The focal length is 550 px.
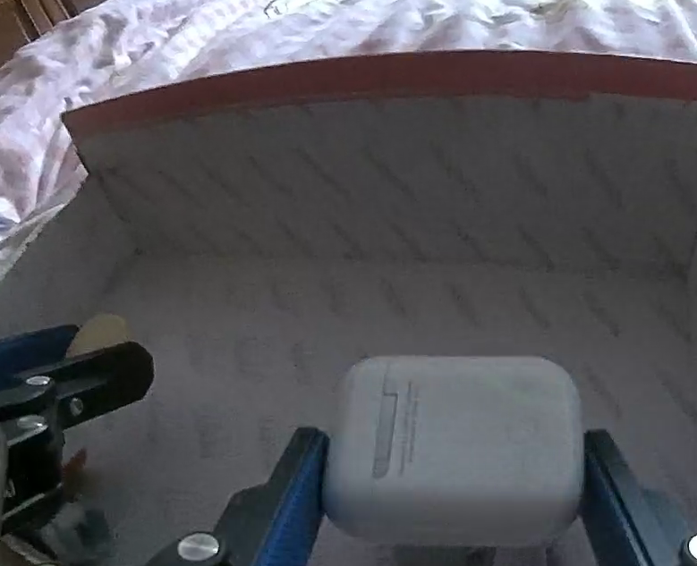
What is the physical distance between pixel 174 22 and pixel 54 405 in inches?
29.87

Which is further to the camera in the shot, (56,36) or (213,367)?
(56,36)

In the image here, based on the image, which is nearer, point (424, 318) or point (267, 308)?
point (424, 318)

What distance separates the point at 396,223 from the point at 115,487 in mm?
149

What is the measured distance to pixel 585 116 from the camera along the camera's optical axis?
0.497ft

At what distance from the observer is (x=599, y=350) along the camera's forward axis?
0.554 feet

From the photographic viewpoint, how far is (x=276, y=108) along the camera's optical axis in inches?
7.63

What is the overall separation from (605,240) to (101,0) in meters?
1.256

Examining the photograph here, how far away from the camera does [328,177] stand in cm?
21.0

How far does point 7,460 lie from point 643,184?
7.54 inches

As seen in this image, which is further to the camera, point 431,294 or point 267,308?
point 267,308

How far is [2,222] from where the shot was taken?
47.2 centimetres

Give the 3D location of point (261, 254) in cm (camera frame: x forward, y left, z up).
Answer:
(25.6, 4.1, 1.3)

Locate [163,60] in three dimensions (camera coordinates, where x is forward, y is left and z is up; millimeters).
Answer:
(631, 245, 279)

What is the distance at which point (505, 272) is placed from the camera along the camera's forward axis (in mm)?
206

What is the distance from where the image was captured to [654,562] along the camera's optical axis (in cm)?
6.4

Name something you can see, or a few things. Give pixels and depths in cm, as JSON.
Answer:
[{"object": "white earbud case", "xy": [455, 450], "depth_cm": 10.3}]

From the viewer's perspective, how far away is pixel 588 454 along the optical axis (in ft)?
0.324
